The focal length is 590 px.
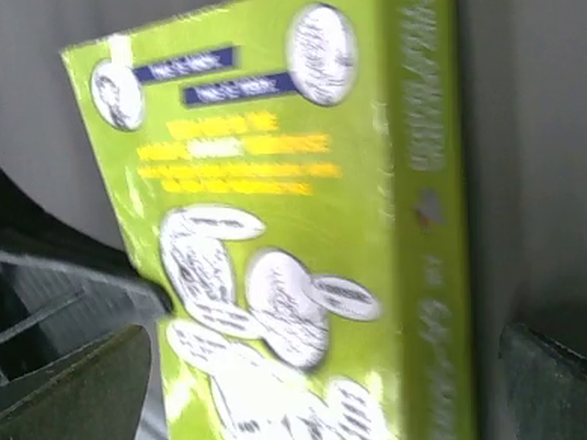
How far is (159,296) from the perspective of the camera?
22.3 centimetres

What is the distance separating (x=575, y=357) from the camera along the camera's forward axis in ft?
0.365

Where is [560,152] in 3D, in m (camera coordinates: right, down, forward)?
(0.057, -0.014, 0.124)

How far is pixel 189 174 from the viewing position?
0.624ft

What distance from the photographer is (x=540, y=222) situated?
130mm

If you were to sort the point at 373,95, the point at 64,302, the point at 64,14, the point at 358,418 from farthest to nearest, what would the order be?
the point at 64,14 > the point at 64,302 > the point at 358,418 > the point at 373,95

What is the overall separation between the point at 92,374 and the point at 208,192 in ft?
0.266

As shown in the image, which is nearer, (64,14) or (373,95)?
(373,95)

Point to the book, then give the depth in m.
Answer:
(313, 281), 0.156 m

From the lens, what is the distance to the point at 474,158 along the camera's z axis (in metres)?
0.141

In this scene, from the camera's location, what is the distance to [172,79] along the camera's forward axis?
0.602 feet

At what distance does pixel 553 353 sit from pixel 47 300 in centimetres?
20.6

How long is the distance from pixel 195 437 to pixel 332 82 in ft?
0.520

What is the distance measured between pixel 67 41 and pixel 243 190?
0.202 m

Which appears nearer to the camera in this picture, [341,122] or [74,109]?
[341,122]

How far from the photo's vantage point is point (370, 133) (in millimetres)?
131

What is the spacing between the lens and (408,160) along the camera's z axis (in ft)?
0.426

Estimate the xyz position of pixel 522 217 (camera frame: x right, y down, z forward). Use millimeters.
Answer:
(53, -1, 134)
